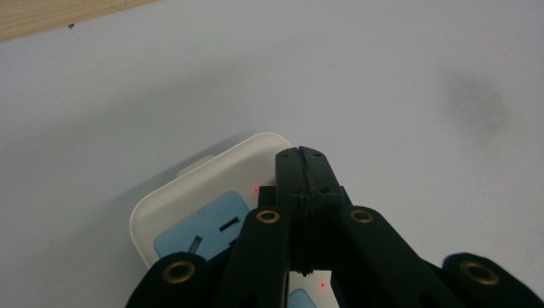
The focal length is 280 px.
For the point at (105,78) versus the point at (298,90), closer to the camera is the point at (105,78).
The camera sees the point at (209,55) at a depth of 16.2 cm.
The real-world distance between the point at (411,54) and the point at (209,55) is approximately 14.3 cm.
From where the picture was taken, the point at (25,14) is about 14.8 cm away.
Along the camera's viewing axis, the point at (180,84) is 15.1 cm out.
